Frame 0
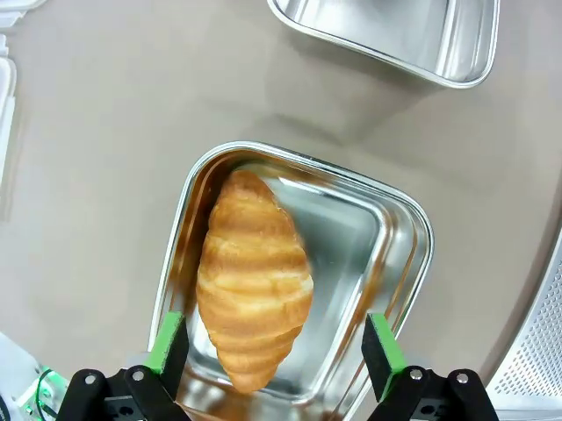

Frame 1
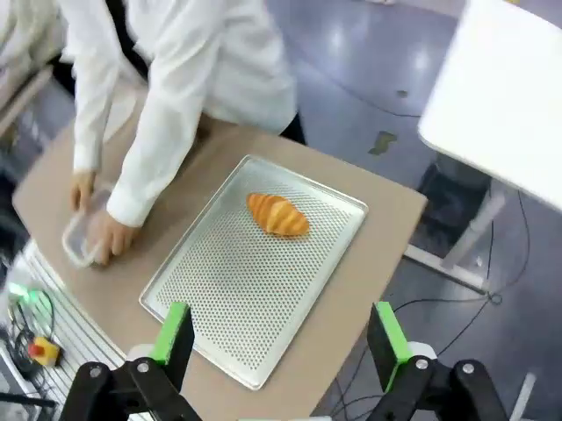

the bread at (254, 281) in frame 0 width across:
7 cm
